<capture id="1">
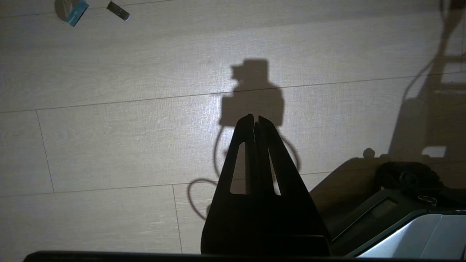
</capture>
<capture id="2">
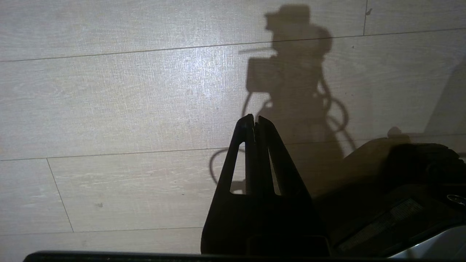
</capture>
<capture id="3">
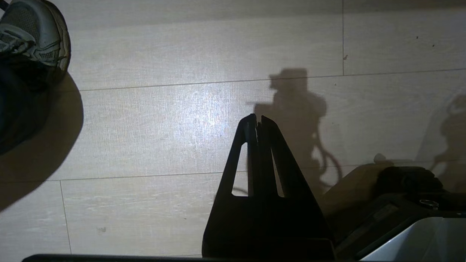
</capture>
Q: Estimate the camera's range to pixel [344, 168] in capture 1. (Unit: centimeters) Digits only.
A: 54.6
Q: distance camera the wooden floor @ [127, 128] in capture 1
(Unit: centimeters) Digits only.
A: 54.0
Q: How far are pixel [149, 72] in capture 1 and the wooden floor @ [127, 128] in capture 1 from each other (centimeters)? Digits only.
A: 13.6
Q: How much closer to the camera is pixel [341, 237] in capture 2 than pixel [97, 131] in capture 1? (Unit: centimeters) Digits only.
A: 20.8
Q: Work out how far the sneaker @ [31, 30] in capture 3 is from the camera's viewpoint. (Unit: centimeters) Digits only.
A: 47.1
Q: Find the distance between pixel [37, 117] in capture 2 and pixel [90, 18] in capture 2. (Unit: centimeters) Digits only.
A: 23.6
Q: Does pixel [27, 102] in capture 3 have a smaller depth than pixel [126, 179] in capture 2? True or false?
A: true
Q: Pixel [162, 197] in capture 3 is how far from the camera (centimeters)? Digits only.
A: 56.5
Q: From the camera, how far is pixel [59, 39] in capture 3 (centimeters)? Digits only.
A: 50.0
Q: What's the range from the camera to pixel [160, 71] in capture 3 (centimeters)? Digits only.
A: 53.0
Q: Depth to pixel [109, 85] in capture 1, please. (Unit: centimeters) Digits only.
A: 52.4
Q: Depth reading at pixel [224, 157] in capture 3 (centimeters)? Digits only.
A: 55.0
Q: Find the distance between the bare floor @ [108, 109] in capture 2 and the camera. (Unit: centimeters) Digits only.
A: 47.1
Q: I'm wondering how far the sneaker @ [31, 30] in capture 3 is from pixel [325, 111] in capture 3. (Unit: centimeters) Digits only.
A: 61.2
